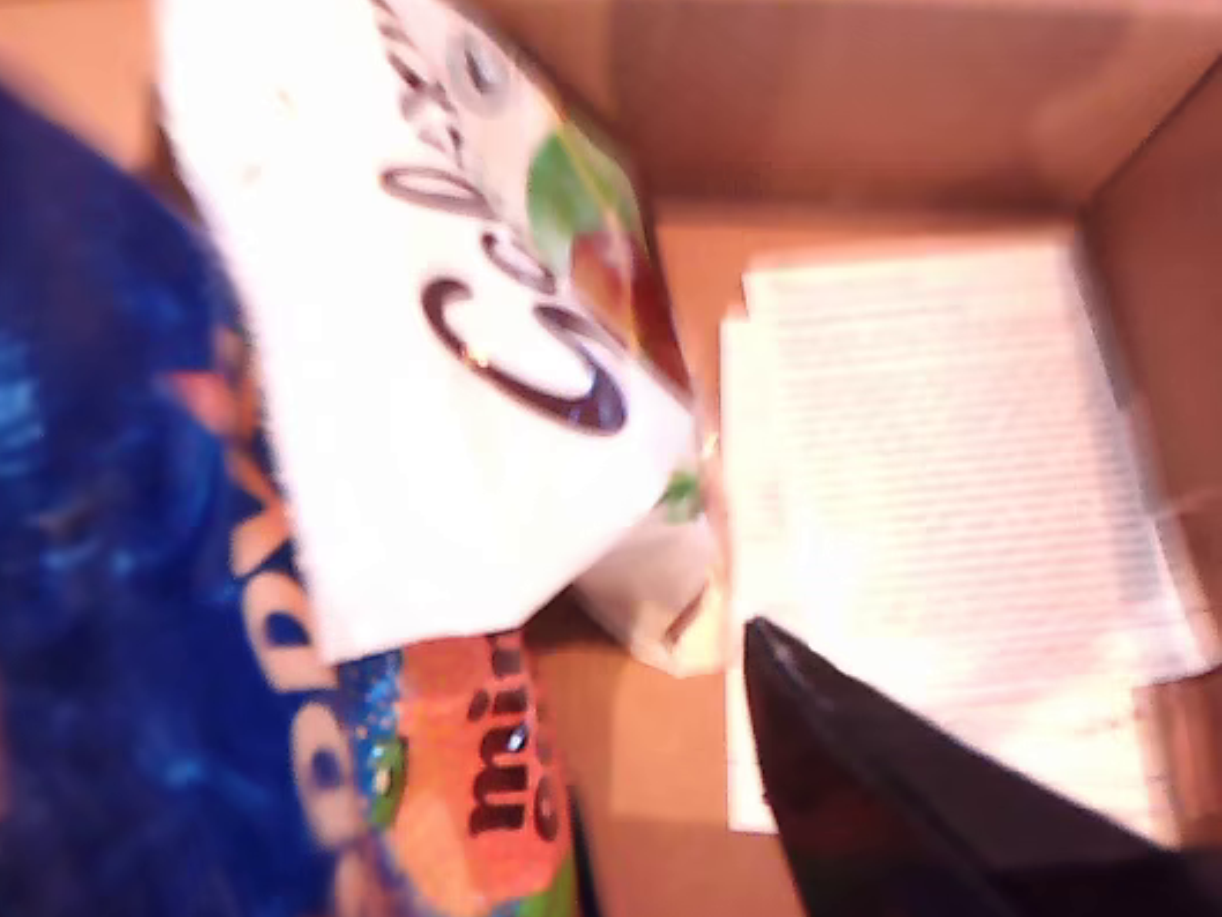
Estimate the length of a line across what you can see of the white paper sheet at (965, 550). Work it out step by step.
Physical size: about 9.6 cm
Edge pixels: (735, 574), (1179, 529)
Apparent size = sqrt((1179 - 735)^2 + (574 - 529)^2) = 446 px
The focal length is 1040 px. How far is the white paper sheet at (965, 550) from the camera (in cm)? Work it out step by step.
Distance = focal length * physical size / apparent size = 1040 * 9.6 / 446 = 22.4 cm
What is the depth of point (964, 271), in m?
0.246
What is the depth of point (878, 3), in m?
0.198
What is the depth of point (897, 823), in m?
0.090
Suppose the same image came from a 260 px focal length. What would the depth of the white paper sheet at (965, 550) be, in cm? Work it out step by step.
Distance = focal length * physical size / apparent size = 260 * 9.6 / 446 = 5.6 cm
